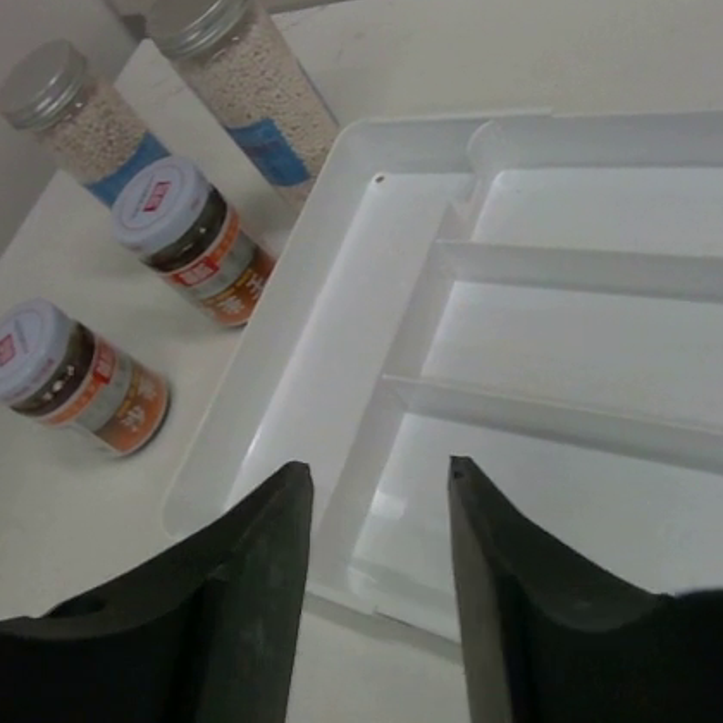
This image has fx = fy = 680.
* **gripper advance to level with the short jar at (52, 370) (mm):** 157
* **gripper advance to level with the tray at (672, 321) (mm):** 144
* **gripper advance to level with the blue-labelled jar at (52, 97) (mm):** 285
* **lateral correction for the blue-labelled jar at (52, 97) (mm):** left by 189
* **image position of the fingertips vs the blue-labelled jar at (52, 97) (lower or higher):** lower
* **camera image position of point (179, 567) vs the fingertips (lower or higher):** lower
